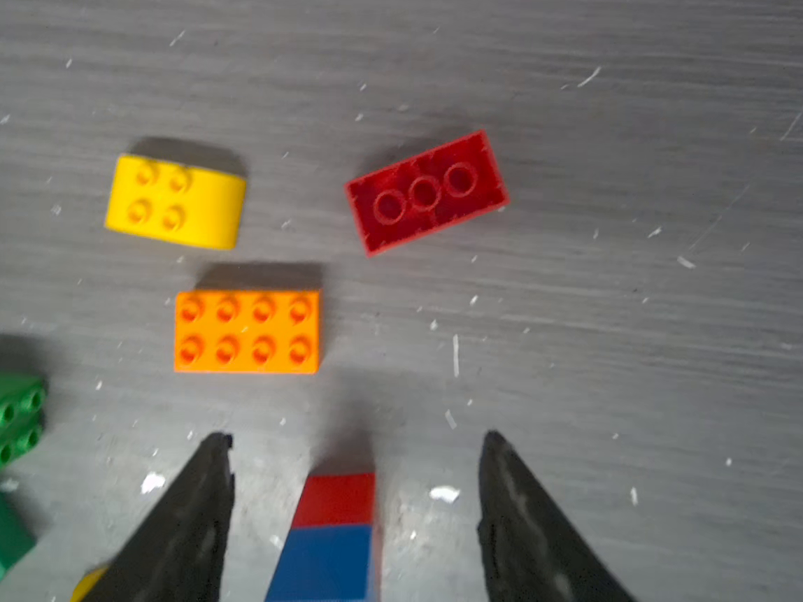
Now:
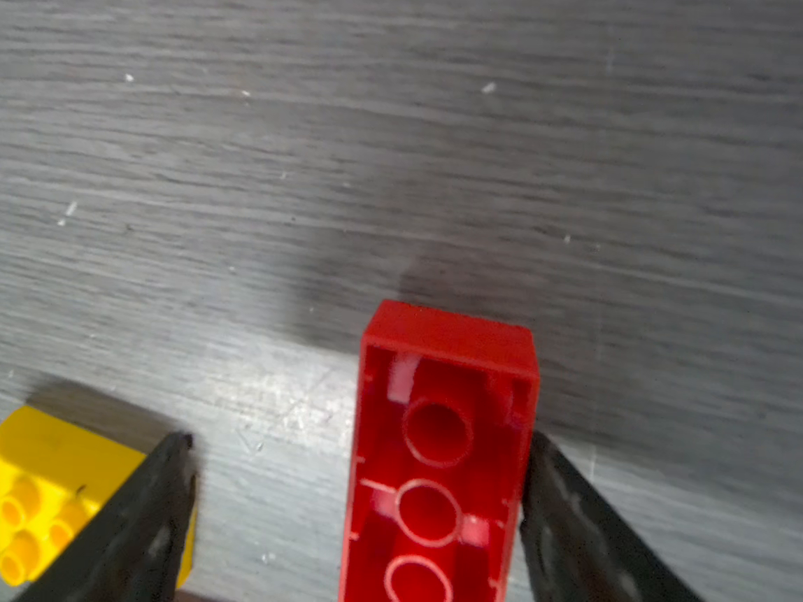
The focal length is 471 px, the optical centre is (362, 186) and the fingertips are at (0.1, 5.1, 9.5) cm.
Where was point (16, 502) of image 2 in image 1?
[146, 171]
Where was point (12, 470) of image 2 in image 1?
[139, 160]
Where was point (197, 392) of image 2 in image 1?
[253, 132]
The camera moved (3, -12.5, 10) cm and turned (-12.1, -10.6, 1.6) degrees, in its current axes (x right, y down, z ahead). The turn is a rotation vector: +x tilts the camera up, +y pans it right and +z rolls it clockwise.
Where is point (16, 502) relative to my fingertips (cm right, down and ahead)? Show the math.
In image 1: (146, 171)
Lens distortion: small
With the camera's turn undone = (146, 171) rotated by (12.1, 10.6, -1.6) degrees = (239, 78)
Parallax in y = 78 − 502 = -424 px
Pixels from centre = 78 − 186 = -108 px
Depth = (focal length × move down − pixels from centre × move ahead) / parallax = (471 × (-12.5) − (-108) × 10) / (-424) = (-5887.5 − (-1080)) / (-424) = -4807.5 / (-424) = 11.3 cm
Right of the camera ≈ -8.3 cm
Down from the camera ≈ 7.1 cm
From the fingertips = (right, down, depth) − fingertips = (-8.3, 7.1, 11.3) − (0.1, 5.1, 9.5) = (-8.4, 2.0, 1.8) cm
Between the fingers? no
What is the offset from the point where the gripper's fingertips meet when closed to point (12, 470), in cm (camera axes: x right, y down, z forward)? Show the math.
In image 1: (139, 160)
Lens distortion: small
With the camera's turn undone = (139, 160) rotated by (12.1, 10.6, -1.6) degrees = (231, 67)
Parallax in y = 67 − 470 = -403 px
Pixels from centre = 67 − 186 = -119 px
Depth = (focal length × move down − pixels from centre × move ahead) / parallax = (471 × (-12.5) − (-119) × 10) / (-403) = (-5887.5 − (-1190)) / (-403) = -4697.5 / (-403) = 11.7 cm
Right of the camera ≈ -8.7 cm
Down from the camera ≈ 6.6 cm
From the fingertips = (right, down, depth) − fingertips = (-8.7, 6.6, 11.7) − (0.1, 5.1, 9.5) = (-8.8, 1.5, 2.2) cm
Between the fingers? no
